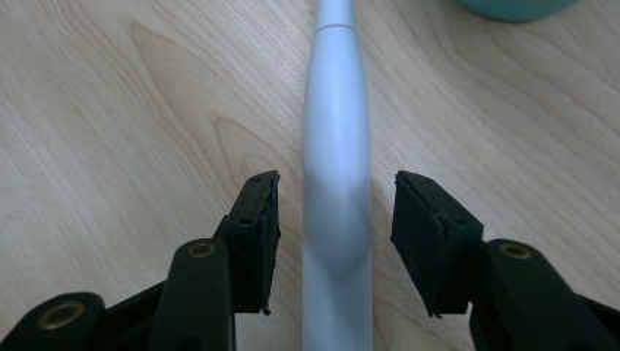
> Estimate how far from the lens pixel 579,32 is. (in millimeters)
127 millimeters.
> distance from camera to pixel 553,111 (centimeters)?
13 centimeters.
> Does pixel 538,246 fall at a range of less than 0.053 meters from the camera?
No.
